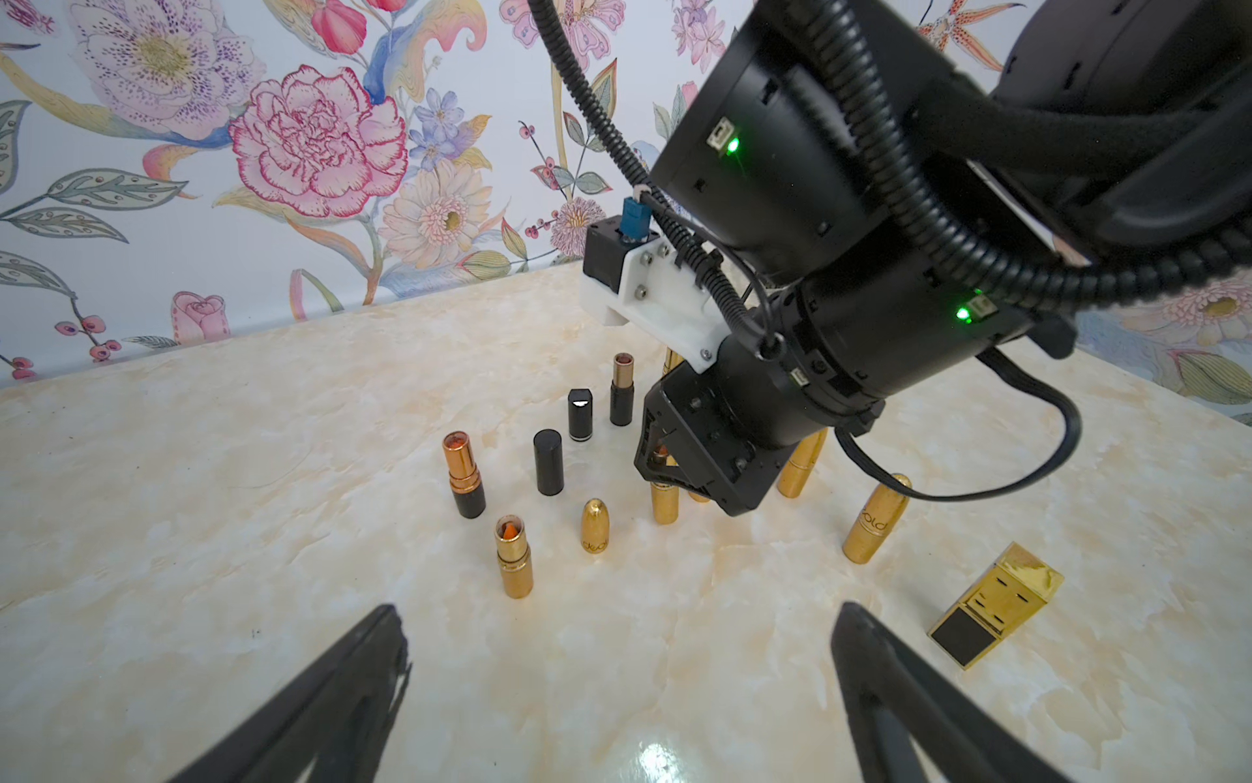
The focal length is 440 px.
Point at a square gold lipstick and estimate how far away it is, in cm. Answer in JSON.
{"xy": [996, 604], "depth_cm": 22.9}
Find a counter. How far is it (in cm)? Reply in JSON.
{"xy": [203, 475], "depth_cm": 33.2}
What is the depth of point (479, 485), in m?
0.302
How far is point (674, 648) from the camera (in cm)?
25.7
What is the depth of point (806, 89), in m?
0.106
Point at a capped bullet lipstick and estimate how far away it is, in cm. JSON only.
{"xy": [874, 519], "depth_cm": 27.6}
